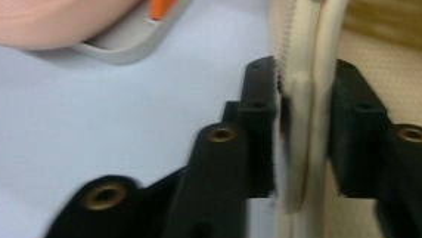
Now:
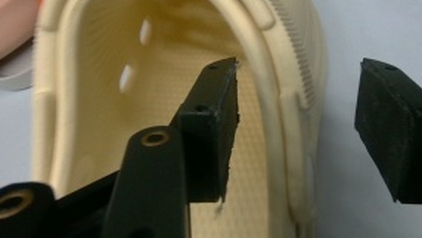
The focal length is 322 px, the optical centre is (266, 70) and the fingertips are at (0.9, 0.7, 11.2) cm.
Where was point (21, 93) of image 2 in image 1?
[126, 69]
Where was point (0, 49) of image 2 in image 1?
[109, 17]
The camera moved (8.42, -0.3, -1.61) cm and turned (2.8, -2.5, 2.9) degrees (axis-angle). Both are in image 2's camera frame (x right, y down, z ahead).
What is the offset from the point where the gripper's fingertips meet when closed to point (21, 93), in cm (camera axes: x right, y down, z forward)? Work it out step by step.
In image 1: (126, 69)
Lens distortion: small
Without the rotation = (126, 69) rotated by (-2.8, 2.5, -2.9) degrees = (143, 91)
Disparity in x = 143 - 21 = 122 px
Pixels from centre = 143 - 266 = -123 px
Depth = (focal length * move right - pixels from centre * move ahead) / disparity = (322 * 8.42 - (-123) * (-1.61)) / 122 = (2711.24 - 198.03) / 122 = 2513.21 / 122 = 20.6 cm
Right of the camera ≈ -15.9 cm
Down from the camera ≈ 1.5 cm
Offset = (right, down, depth) - fingertips = (-15.9, 1.5, 20.6) - (0.9, 0.7, 11.2) = (-16.8, 0.8, 9.4) cm
Would closing now pinch that exact spot? no
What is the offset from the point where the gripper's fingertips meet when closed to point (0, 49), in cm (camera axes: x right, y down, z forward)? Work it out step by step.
In image 1: (109, 17)
Lens distortion: small
Without the rotation = (109, 17) rotated by (-2.8, 2.5, -2.9) degrees = (125, 41)
Disparity in x = 125 - 0 = 125 px
Pixels from centre = 125 - 266 = -141 px
Depth = (focal length * move right - pixels from centre * move ahead) / disparity = (322 * 8.42 - (-141) * (-1.61)) / 125 = (2711.24 - 227.01) / 125 = 2484.23 / 125 = 19.9 cm
Right of the camera = (x - centre x) * depth / focal length = (0 - 266) * 19.9 / 322 = -16.4 cm
Down from the camera = (y - centre y) * depth / focal length = (49 - 70) * 19.9 / 322 = -1.3 cm
Offset = (right, down, depth) - fingertips = (-16.4, -1.3, 19.9) - (0.9, 0.7, 11.2) = (-17.3, -2.0, 8.7) cm
Would closing now pinch that exact spot? no
